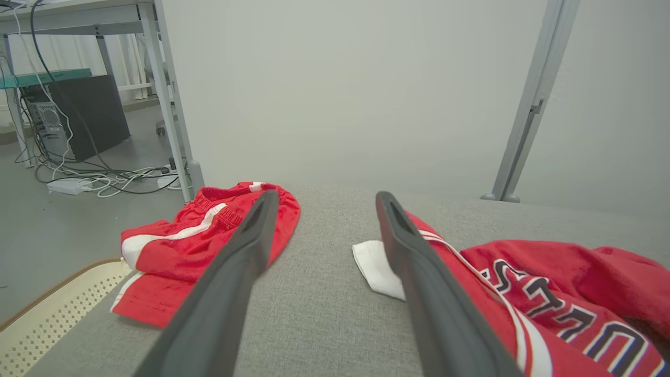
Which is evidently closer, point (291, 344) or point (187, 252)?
point (291, 344)

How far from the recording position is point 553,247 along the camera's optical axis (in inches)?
7.93

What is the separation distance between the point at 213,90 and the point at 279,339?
0.742 m

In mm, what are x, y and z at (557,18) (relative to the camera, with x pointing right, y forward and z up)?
(474, 521, 352)

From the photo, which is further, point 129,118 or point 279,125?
point 129,118

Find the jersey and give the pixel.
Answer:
(549,293)

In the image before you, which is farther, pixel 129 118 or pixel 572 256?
pixel 129 118

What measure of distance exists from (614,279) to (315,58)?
2.185ft

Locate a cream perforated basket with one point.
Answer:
(42, 314)

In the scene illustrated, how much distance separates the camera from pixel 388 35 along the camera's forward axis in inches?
23.61

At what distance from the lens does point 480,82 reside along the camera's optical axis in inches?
23.58

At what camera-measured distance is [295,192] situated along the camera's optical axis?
0.453 m

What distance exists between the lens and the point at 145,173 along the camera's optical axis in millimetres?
1236

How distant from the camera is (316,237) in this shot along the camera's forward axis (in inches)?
12.86

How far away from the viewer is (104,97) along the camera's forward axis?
5.033 ft

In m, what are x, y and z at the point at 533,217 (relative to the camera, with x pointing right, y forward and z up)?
(0.300, 0.382, -0.052)

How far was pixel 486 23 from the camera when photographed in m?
0.549

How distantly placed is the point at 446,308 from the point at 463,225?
1.092ft

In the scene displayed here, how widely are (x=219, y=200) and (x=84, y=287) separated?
42.3cm
